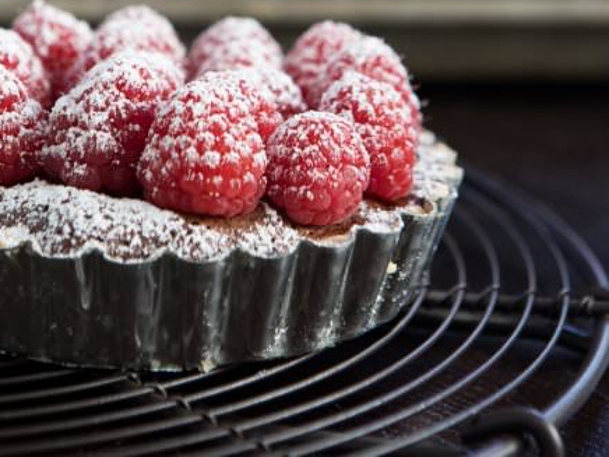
Measure the chocolate raspberry tart @ column 158, row 196 to the fresh raspberry @ column 108, row 122, straight line. I need it in inches. Just the number.
=> 0.6
camera to the fresh raspberry @ column 108, row 122 distance pls
I need it in inches. Just the number.
=> 12.5
How far does the camera sit from the chocolate raspberry tart @ column 158, row 196 in inches? Just the number.
=> 12.3
I'd like the distance from the camera to the pile of raspberries on tart @ column 176, row 112. I need it in inches. Just the number.
=> 12.3
